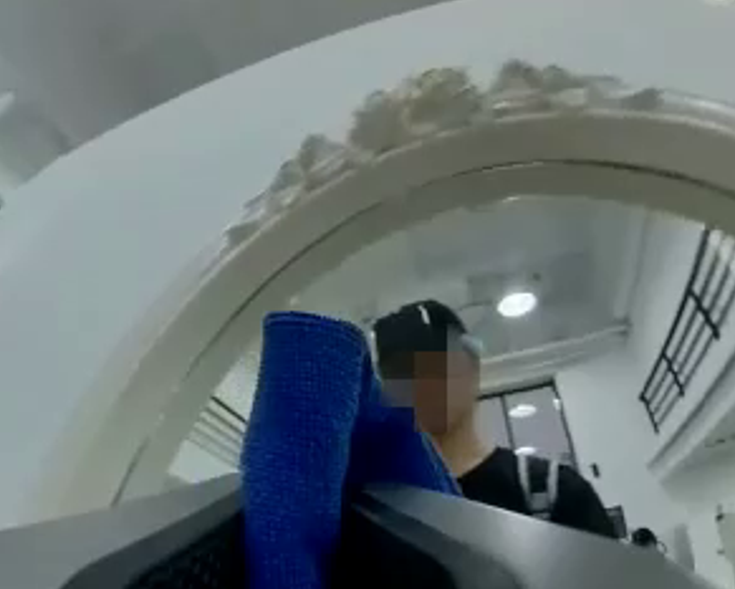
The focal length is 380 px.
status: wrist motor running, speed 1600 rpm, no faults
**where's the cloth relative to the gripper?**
between the gripper's jaws

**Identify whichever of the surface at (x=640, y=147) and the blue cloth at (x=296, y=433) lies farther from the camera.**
the surface at (x=640, y=147)

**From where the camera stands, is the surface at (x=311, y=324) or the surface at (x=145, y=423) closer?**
the surface at (x=311, y=324)

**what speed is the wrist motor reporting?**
The wrist motor is reporting 1600 rpm.

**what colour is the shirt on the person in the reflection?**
black

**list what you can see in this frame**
A mirror with an ornate frame, a cloth in the gripper, and a reflection showing a person, ceiling lights and dark railings.

